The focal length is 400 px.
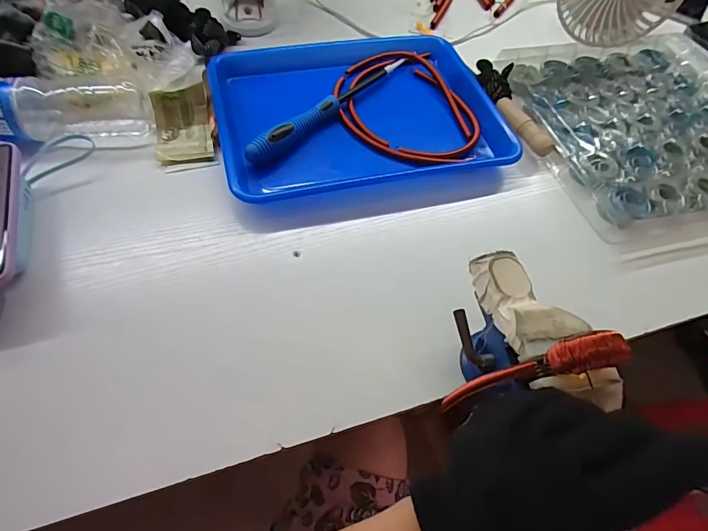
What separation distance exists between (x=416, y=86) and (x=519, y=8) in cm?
29.5

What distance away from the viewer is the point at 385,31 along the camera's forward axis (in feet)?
2.040

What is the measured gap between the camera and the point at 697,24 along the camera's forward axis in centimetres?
71.5

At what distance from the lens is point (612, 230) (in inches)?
17.81

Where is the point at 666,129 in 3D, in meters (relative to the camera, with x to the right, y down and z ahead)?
(0.383, -0.169, 0.533)

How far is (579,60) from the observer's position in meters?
0.597

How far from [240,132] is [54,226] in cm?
22.9

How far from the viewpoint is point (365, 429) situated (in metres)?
0.421

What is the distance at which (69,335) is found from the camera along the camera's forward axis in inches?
13.75

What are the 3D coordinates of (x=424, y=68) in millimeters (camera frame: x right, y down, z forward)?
(93, -268, 553)

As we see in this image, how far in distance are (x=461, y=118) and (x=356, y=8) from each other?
11.56 inches

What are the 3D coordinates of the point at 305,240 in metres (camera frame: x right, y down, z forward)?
(-0.052, -0.026, 0.404)

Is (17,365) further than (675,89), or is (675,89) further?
(675,89)

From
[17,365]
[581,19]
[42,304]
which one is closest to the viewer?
[17,365]

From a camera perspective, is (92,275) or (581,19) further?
(581,19)

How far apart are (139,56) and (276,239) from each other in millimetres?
320

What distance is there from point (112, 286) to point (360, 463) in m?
0.301

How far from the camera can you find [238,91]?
1.754ft

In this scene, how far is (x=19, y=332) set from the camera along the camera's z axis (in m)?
0.343

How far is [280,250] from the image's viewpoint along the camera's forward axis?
393 millimetres

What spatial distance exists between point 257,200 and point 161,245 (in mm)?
106

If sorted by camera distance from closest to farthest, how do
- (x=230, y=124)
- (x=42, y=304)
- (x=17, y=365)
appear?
1. (x=17, y=365)
2. (x=42, y=304)
3. (x=230, y=124)

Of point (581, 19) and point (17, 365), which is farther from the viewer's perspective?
point (581, 19)
